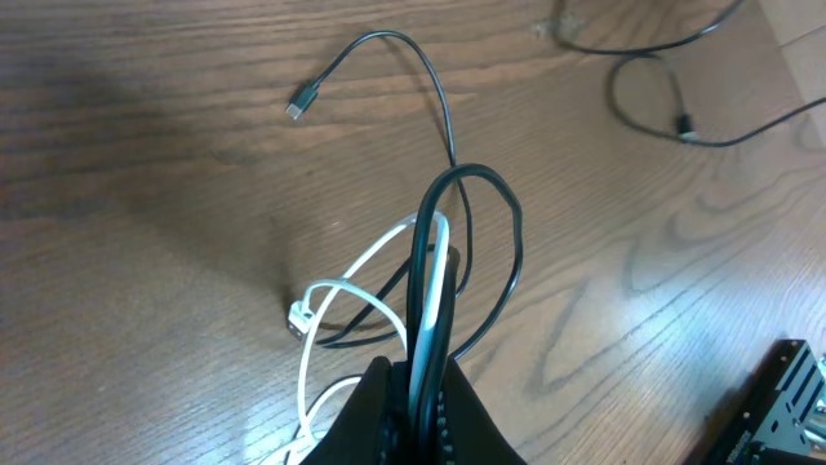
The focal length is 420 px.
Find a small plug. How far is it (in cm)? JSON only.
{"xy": [302, 98], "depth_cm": 27.2}
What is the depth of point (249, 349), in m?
0.232
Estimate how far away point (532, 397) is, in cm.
31.5
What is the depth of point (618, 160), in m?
0.418
